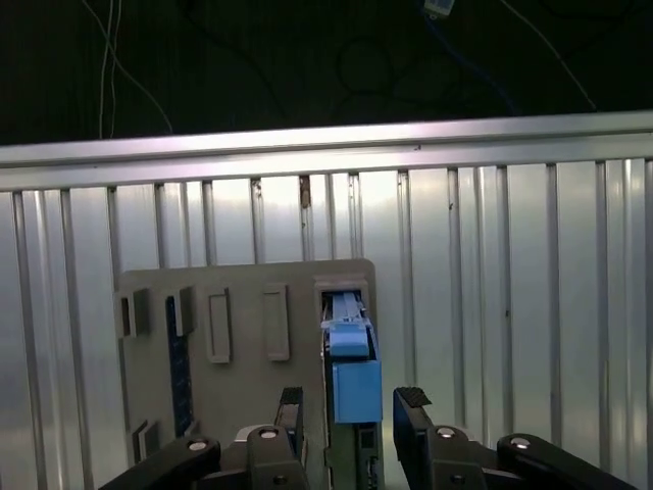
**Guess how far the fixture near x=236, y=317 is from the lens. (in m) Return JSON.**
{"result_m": 0.324}

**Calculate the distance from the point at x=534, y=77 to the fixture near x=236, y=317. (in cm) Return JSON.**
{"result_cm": 105.8}

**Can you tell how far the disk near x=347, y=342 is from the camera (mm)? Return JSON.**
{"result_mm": 169}

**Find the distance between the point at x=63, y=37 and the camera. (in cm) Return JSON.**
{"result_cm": 112.6}

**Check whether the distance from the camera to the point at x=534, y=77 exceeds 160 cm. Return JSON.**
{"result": false}

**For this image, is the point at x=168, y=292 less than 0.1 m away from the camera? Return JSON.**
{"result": false}

